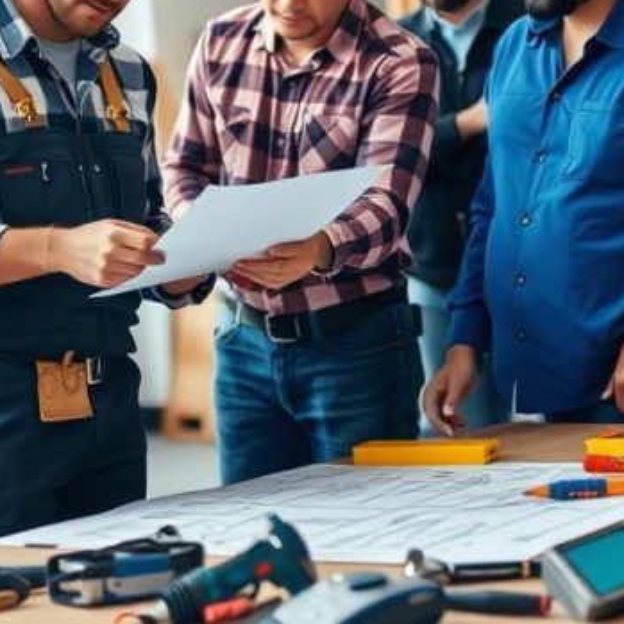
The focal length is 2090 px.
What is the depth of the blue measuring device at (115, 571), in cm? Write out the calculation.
Edges: (47, 591), (205, 552)
True size ≈ 17.7 cm
Size in the image = √((205 - 47)² + (591 - 552)²) = 163 px
Depth = focal length × true size / size in the image = 2090 × 17.7 / 163 = 227.0 cm
